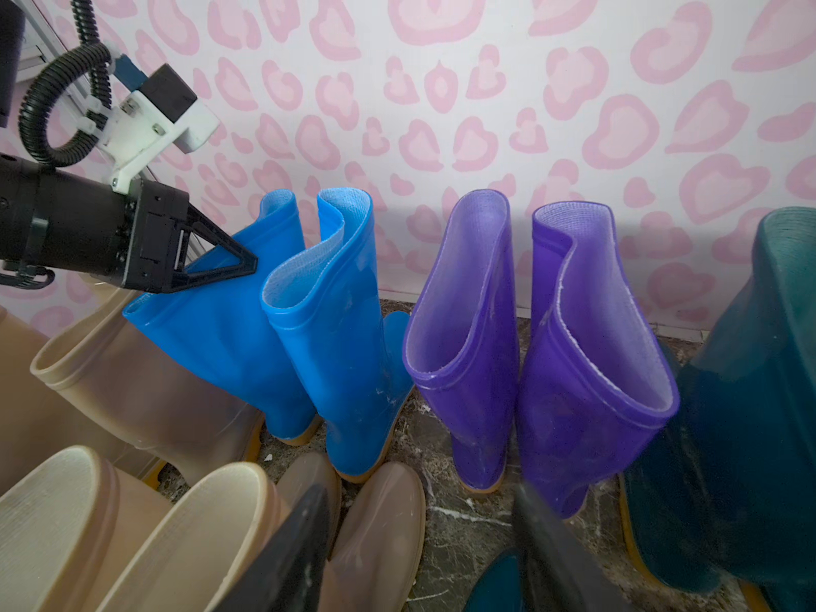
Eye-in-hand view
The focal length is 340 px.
Gripper needs to go left or right to reach the purple rain boot at (460, 338)? Tell me briefly.
Answer:
Right, that's it.
How far in the gripper's pointing direction does the glossy dark teal rubber boot at (769, 483) lie beyond the fingertips? No need to be exact. Tell me briefly.
Answer:
Around 2 inches to go.
Quick one: is the glossy dark teal rubber boot at (769, 483) leftward of the tool tip? True or false?
Answer:
False
Project the fingertip-to-beige boot at (106, 368) vector onto the approach axis: how long is it? No need to be exact. Tell me briefly.
Answer:
Estimated 6 inches.
If I wanted my jaws lined up with the beige boot at (106, 368), how far would I slide sideways? No need to be exact. Tell me briefly.
Answer:
Approximately 10 inches to the left.
What advance is still needed to bring the fingertips level with the purple rain boot at (460, 338)? No need to be exact. Tell me briefly.
Answer:
Still 4 inches.
